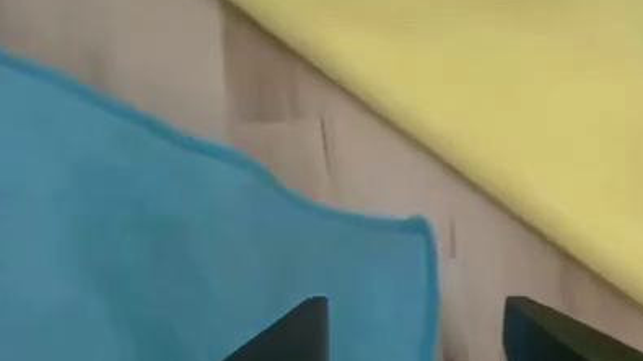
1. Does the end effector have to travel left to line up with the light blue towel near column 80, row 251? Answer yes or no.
Yes
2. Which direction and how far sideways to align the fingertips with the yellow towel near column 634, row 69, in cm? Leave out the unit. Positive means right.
+9.8
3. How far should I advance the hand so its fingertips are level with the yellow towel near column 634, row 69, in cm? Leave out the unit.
12.5
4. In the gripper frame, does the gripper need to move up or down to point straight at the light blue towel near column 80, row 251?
down
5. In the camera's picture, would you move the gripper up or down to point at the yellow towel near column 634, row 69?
up
